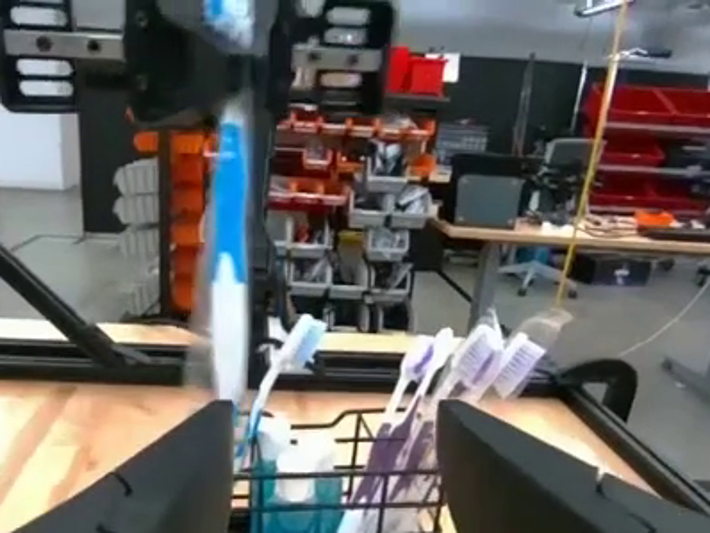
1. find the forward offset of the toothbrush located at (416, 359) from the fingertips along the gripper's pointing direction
Approx. 0.256m.
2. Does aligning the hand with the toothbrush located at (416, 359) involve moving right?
Yes.
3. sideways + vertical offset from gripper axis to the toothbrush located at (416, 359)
0.080m to the right; 0.102m down.
